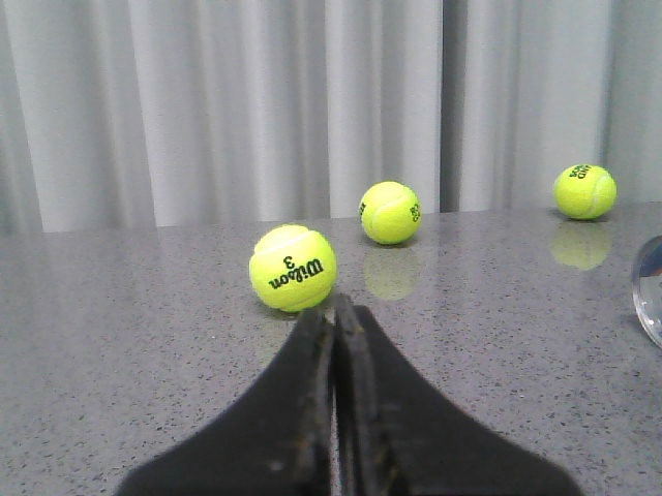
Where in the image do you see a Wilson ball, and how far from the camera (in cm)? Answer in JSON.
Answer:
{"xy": [292, 267], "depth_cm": 37.2}

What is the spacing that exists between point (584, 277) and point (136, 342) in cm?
37.2

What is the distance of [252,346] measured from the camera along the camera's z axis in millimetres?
353

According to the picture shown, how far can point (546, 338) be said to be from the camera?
1.137 feet

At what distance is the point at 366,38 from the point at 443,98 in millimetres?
126

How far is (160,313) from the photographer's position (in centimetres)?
41.3

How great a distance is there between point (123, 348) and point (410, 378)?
0.324 meters

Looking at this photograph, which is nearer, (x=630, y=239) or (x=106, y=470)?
(x=106, y=470)

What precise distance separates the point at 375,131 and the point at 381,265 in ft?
0.794

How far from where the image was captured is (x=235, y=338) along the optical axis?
1.201 feet

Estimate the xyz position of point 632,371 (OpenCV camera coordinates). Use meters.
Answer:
(0.180, 0.088, 0.306)

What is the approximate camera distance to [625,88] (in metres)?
0.674

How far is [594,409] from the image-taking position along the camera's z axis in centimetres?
27.2

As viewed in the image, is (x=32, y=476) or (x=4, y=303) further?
(x=4, y=303)

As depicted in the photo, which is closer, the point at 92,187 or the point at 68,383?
the point at 68,383

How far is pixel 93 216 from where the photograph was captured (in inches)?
26.85

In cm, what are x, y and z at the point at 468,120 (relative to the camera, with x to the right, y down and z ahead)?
(17.8, -13.7, 66.4)

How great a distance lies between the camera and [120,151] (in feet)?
2.205
